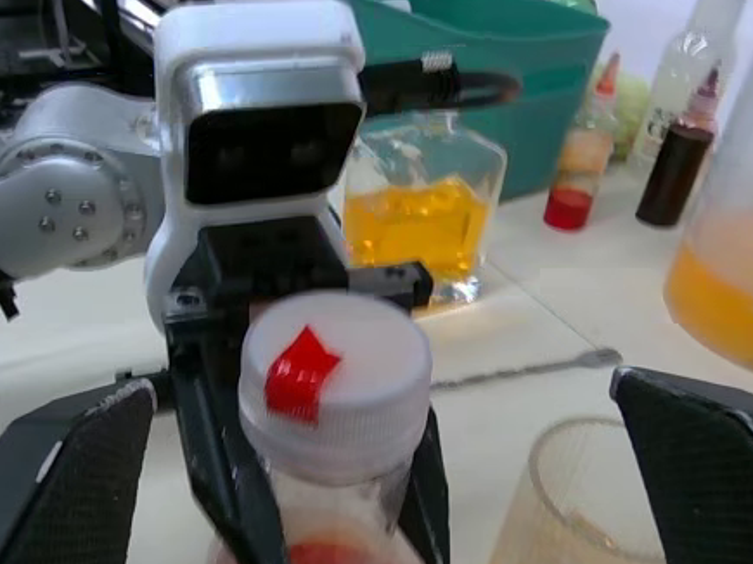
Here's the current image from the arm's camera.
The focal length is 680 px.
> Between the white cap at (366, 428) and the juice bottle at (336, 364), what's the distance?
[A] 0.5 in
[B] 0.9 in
A
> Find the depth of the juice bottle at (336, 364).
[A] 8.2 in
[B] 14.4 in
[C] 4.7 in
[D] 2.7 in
C
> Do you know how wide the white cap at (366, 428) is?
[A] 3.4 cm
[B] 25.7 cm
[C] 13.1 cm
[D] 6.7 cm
A
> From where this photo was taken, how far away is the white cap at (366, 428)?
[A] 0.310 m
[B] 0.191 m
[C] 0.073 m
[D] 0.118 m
D
